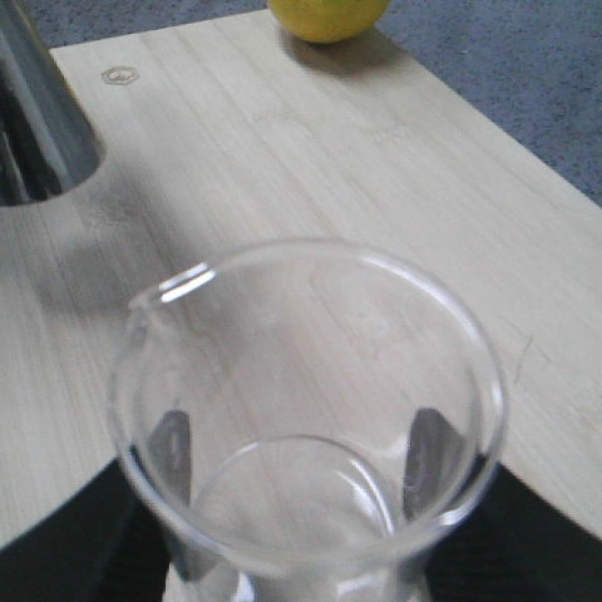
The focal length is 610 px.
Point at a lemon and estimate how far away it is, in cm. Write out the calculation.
Pixel: (322, 21)
Opposite edges: (279, 21), (376, 21)
Span in the image = 376 - 279 = 97 px
Real span ~ 4.6 cm
Depth = focal length * real span / span in the image = 610 * 4.6 / 97 = 28.9 cm
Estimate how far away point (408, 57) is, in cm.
30.7
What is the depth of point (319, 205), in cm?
23.3
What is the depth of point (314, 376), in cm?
12.1
